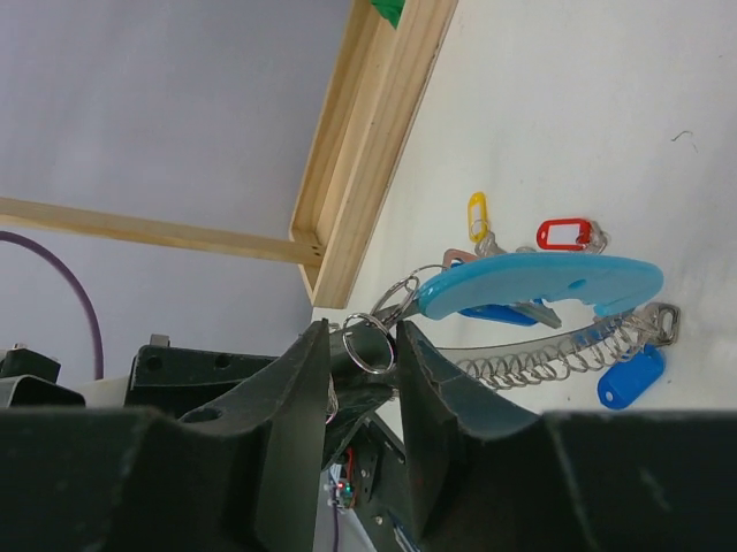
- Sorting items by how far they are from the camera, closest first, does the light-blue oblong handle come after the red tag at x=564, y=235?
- No.
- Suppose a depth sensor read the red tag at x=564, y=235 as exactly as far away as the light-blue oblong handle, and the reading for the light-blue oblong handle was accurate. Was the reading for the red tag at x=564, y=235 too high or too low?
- Too low.
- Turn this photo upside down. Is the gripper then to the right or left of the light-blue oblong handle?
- Right.
